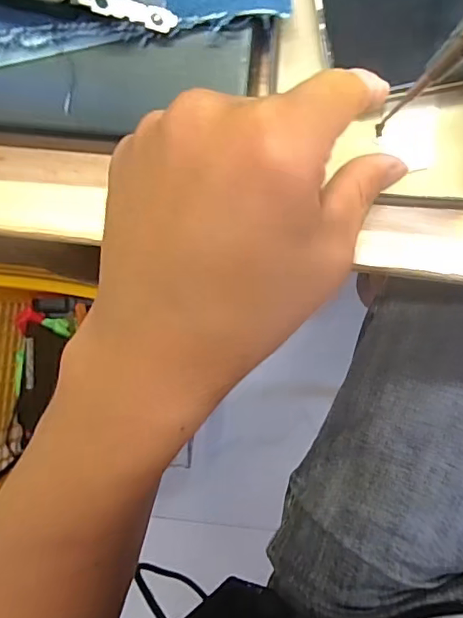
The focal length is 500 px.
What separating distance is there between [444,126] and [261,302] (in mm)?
137

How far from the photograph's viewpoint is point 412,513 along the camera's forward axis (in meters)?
0.328

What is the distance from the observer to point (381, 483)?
0.336m

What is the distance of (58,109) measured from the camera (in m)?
0.236

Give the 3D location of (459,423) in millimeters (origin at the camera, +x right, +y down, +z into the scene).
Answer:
(157, 79, 317)

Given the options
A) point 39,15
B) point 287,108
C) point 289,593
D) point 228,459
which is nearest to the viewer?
point 287,108

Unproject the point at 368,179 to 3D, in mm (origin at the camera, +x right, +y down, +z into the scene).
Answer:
(52, -48, 179)

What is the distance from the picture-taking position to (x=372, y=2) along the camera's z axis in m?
0.208

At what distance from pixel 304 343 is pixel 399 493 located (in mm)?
553

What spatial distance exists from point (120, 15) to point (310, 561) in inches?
14.13

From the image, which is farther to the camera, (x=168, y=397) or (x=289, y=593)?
(x=289, y=593)

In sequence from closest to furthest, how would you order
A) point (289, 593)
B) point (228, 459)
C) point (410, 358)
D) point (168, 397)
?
point (168, 397), point (410, 358), point (289, 593), point (228, 459)

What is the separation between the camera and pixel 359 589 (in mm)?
343

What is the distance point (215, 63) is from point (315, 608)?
1.175 feet

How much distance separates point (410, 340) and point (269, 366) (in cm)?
54.9

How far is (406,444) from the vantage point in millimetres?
327

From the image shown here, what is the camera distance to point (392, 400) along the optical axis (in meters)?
0.335

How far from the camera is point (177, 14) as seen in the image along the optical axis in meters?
0.218

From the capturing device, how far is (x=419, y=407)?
32.4 centimetres

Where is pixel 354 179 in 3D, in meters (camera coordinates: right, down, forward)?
(0.046, -0.047, 0.176)

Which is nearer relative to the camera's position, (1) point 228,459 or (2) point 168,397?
(2) point 168,397

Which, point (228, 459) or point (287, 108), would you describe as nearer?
point (287, 108)

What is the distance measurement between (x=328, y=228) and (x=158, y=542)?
0.629 m
